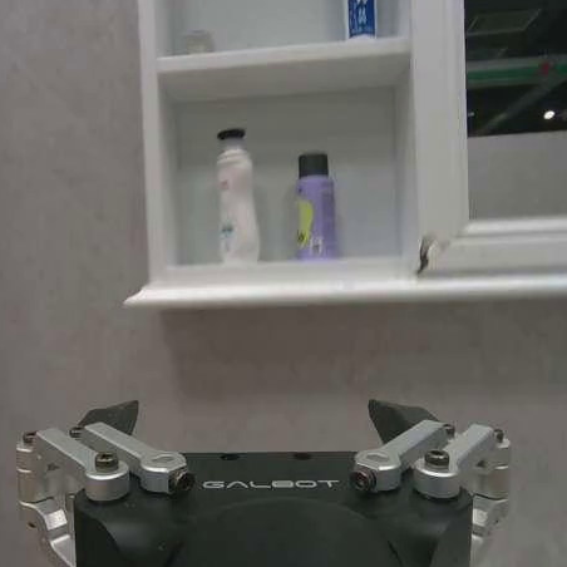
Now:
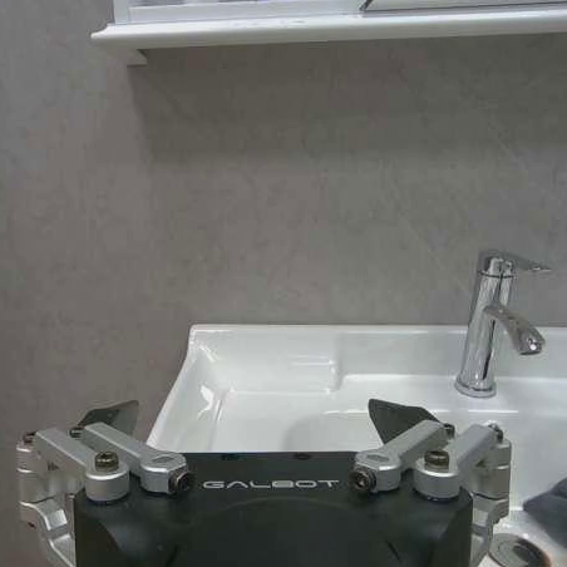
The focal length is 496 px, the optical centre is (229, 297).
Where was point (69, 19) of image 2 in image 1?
[100, 260]
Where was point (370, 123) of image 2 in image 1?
[421, 363]
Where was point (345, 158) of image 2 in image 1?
[396, 399]
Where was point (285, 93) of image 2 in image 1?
[326, 332]
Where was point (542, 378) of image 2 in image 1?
out of view
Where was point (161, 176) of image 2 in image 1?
[192, 416]
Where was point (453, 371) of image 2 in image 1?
out of view
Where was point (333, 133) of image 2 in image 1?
[380, 373]
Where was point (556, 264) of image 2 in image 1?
out of view
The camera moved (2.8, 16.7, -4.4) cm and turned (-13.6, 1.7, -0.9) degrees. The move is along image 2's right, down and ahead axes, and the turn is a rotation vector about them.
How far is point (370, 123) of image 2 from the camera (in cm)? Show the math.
Match in image 1: (421, 363)
Lens distortion: small
Corrected for the turn = (421, 363) rotated by (13.6, -1.7, 0.9) degrees = (403, 247)
Parallax in y = 247 − 123 = 124 px
Pixels from centre = 247 − 297 = -50 px
Depth = (focal length × move down − pixels from centre × move ahead) ÷ parallax = (496 × 16.7 − (-50) × (-4.4)) ÷ 124 = (8283.2 − 220) ÷ 124 = 8063.2 ÷ 124 = 65.0 cm
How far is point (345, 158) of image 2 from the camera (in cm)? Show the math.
Match in image 1: (396, 399)
Lens distortion: small
Corrected for the turn = (396, 399) rotated by (13.6, -1.7, 0.9) degrees = (376, 282)
Parallax in y = 282 − 158 = 124 px
Pixels from centre = 282 − 297 = -15 px
Depth = (focal length × move down − pixels from centre × move ahead) ÷ parallax = (496 × 16.7 − (-15) × (-4.4)) ÷ 124 = (8283.2 − 66) ÷ 124 = 8217.2 ÷ 124 = 66.3 cm
